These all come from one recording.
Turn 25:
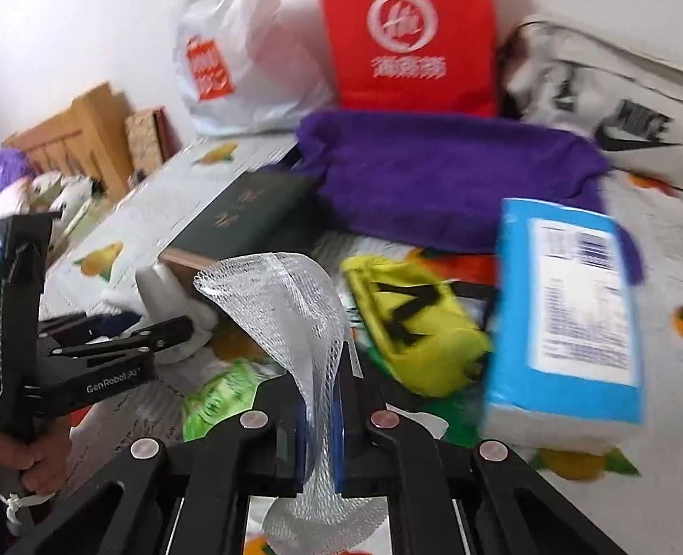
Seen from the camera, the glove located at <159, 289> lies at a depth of 8.7 in.
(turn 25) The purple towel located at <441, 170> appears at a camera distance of 14.2 in.
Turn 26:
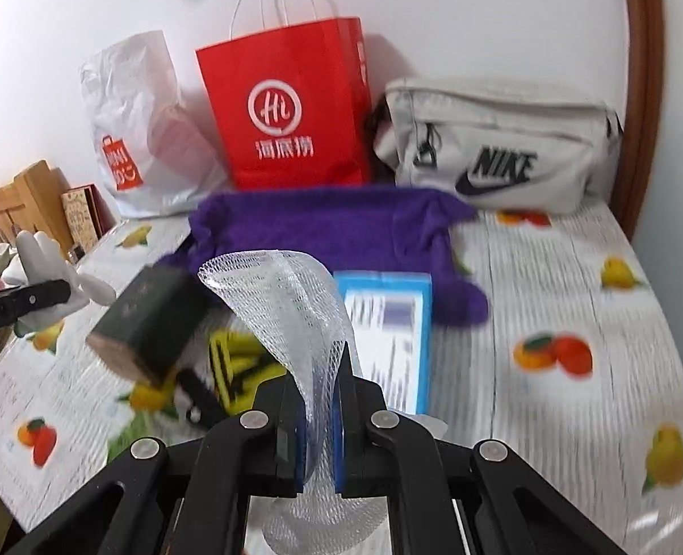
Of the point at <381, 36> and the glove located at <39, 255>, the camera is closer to the glove located at <39, 255>.
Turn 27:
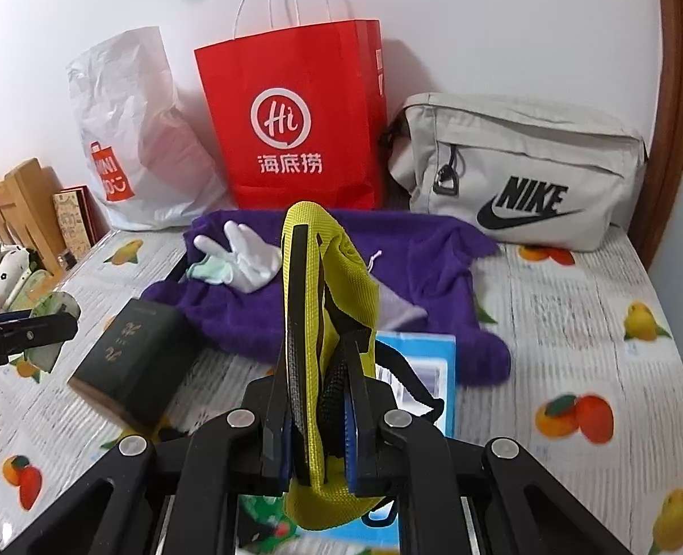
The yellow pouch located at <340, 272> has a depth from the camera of 4.7 in.
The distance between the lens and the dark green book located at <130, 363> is 10.0 in.
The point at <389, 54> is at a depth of 17.1 in.
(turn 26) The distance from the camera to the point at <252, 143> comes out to 20.0 in.
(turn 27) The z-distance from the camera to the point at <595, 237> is 15.1 in.
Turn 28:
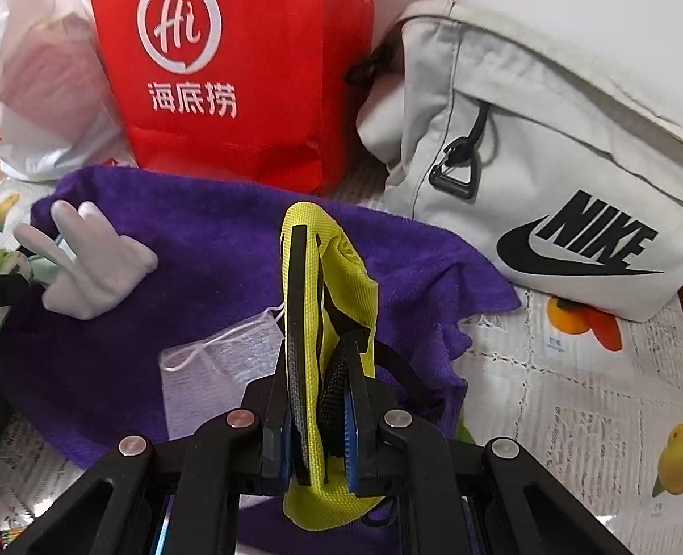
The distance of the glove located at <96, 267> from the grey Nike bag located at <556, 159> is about 12.0 in.
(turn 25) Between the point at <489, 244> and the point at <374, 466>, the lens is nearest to the point at <374, 466>.
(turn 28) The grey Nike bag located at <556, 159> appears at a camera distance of 6.9 in.
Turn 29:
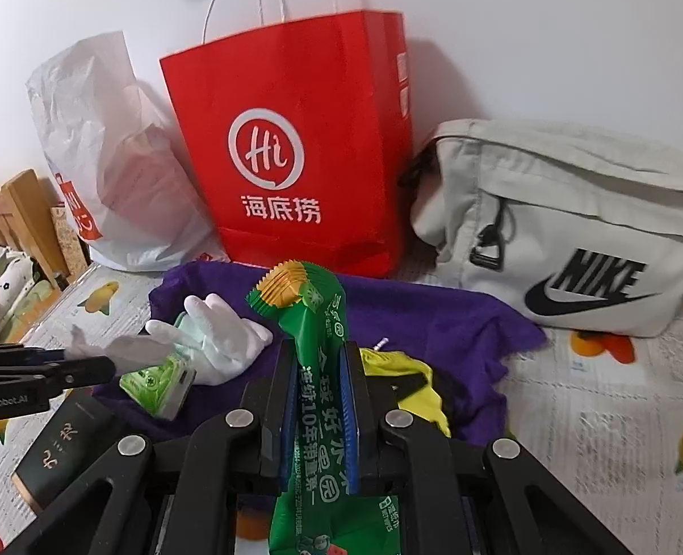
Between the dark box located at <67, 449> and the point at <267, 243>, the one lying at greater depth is the point at <267, 243>.
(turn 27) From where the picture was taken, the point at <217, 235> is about 18.3 in away.
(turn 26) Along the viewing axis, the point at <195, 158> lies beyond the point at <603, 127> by 6.2 in.
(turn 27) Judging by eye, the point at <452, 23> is 15.0 in from the camera.
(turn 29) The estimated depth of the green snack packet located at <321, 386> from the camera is 4.0 in.
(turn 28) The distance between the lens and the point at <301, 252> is 3.5 in.
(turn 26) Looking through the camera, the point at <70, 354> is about 13.6 in away.
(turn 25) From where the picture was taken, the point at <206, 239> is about 9.4 in away.
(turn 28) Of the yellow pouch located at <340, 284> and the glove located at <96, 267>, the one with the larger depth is the glove.
